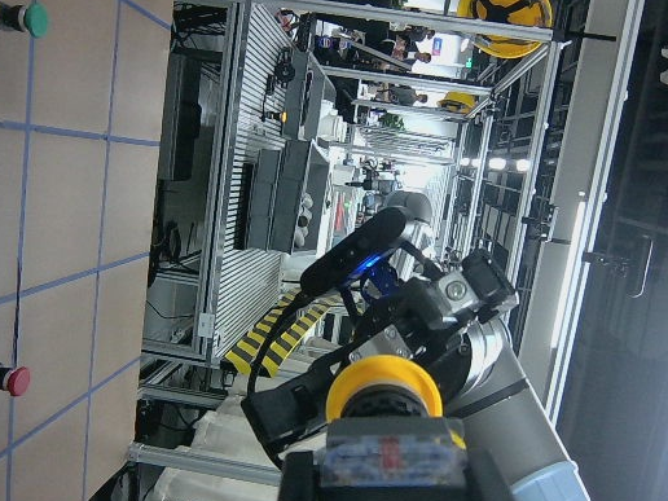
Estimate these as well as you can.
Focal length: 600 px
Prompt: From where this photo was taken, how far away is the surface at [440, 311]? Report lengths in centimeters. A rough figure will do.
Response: 30

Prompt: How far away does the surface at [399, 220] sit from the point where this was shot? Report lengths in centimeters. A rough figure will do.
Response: 38

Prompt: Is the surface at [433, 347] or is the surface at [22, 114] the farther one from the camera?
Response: surface at [22, 114]

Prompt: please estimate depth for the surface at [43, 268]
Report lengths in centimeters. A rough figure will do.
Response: 91

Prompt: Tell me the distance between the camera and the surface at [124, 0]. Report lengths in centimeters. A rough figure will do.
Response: 101

